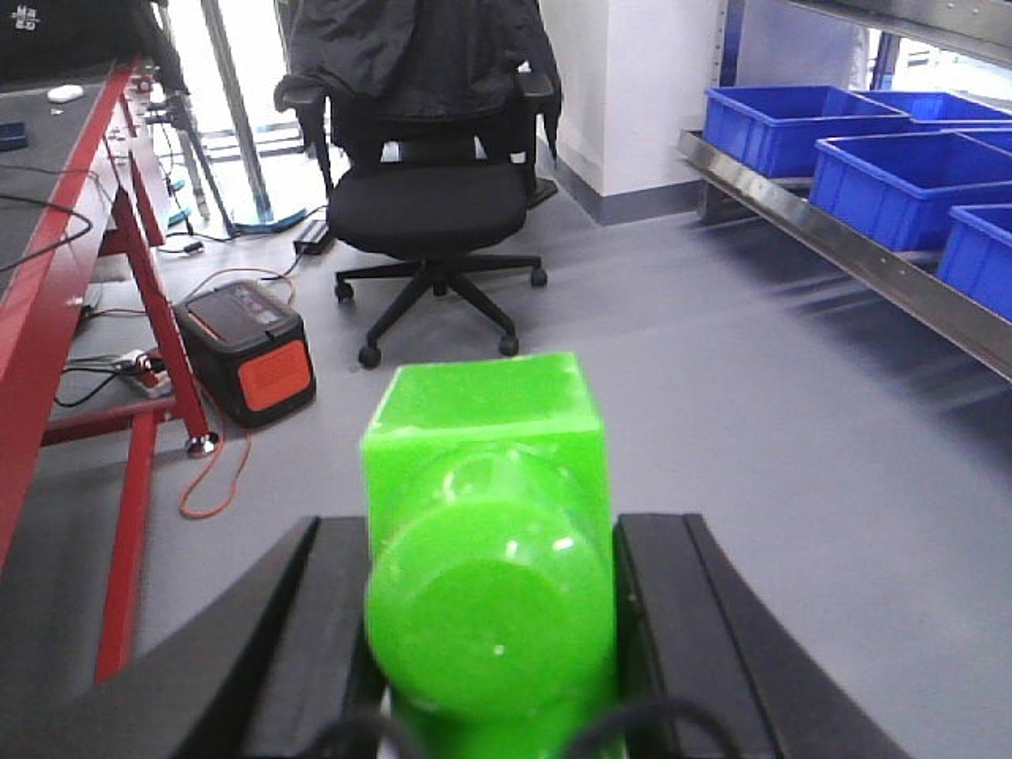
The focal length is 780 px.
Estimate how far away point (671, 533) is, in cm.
10.4
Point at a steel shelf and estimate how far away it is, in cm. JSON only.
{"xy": [854, 253], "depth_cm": 185.2}
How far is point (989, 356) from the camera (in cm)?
152.8
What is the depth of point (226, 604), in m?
0.10
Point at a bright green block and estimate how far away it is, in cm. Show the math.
Position in the image: (481, 451)
Endpoints: (370, 561), (612, 553)
Span in pixels = sqrt((612 - 370)^2 + (561 - 553)^2) = 242 px
Physical span ≈ 2.9 cm
Distance from the camera = focal length * physical span / span in pixels = 780 * 2.9 / 242 = 9.3 cm
